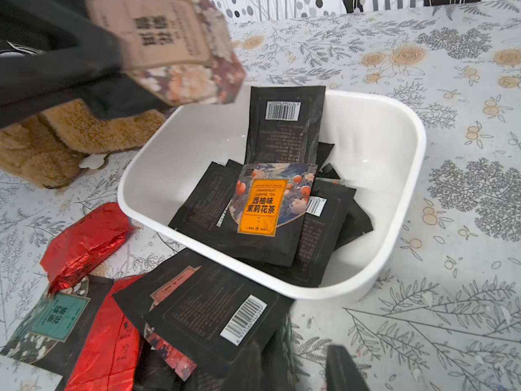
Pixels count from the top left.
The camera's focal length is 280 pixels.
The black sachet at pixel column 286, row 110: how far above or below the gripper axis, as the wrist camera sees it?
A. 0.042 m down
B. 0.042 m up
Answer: B.
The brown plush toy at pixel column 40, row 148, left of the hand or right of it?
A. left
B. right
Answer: A.
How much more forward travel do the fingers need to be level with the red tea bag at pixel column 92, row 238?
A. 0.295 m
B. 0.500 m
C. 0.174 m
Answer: C.
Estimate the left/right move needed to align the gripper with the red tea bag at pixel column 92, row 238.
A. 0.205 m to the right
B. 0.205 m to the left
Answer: B.
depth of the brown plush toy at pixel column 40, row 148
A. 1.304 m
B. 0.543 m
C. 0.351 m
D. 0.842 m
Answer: C.
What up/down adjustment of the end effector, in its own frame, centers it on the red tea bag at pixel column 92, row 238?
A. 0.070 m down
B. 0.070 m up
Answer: A.
